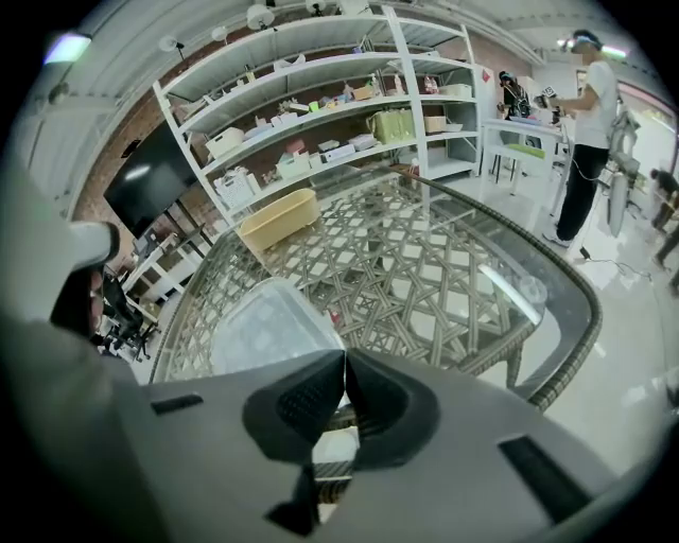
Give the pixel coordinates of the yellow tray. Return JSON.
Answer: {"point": [278, 220]}
